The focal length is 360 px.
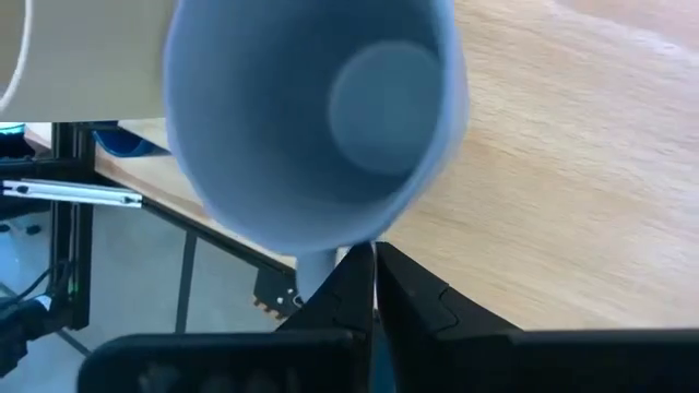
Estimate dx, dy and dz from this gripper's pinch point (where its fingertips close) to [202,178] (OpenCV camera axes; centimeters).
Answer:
(-5.5, -2.4, 0.1)

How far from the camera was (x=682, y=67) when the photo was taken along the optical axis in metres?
0.131

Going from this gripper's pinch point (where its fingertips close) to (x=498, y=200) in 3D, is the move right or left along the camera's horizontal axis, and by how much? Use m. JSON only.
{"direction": "right", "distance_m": 0.060}

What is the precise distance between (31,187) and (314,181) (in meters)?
0.511

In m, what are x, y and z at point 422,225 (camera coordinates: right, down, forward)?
(0.038, 0.015, 0.183)

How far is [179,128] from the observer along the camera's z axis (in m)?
0.109

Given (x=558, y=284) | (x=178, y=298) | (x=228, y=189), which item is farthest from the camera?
(x=178, y=298)

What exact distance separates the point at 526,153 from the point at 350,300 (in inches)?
4.90

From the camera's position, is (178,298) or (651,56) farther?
(178,298)

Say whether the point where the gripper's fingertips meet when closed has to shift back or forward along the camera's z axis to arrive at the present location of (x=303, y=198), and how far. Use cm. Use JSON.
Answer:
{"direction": "forward", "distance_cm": 2.2}

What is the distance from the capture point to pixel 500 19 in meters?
0.153

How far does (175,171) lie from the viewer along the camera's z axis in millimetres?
461

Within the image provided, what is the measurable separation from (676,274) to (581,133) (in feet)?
0.220

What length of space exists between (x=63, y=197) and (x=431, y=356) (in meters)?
0.583

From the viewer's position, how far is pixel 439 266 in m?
0.182

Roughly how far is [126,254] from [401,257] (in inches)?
83.50

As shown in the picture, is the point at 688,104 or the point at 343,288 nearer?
the point at 343,288

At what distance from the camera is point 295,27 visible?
13.4 centimetres

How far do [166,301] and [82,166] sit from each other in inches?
57.29

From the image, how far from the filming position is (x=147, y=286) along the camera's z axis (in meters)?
1.806

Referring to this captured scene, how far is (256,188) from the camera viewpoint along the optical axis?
0.401 feet

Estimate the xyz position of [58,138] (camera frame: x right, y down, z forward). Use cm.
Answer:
(-42.6, -8.4, 51.9)

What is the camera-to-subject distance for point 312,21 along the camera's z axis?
13.5 centimetres

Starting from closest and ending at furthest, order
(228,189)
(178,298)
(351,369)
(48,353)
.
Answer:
(351,369)
(228,189)
(178,298)
(48,353)

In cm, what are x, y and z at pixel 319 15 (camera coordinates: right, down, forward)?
(-1.1, -6.8, 13.4)

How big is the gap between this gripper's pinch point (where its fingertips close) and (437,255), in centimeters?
8.2

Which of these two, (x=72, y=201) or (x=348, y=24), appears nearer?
(x=348, y=24)
